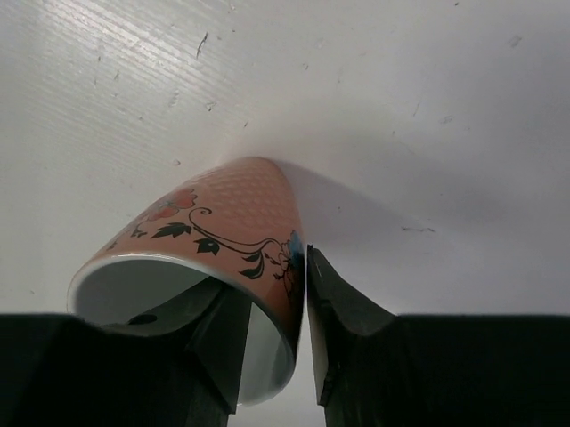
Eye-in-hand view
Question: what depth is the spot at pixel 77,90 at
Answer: The camera is 18.6 centimeters from the spot at pixel 77,90.

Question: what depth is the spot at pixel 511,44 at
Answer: The camera is 14.6 centimeters from the spot at pixel 511,44.

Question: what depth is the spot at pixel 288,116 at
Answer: The camera is 17.7 centimeters from the spot at pixel 288,116.

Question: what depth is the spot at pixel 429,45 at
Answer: The camera is 15.1 centimeters from the spot at pixel 429,45.

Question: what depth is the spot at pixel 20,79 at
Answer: The camera is 18.7 centimeters from the spot at pixel 20,79.

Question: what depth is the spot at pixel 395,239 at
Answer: The camera is 20.8 centimeters from the spot at pixel 395,239.

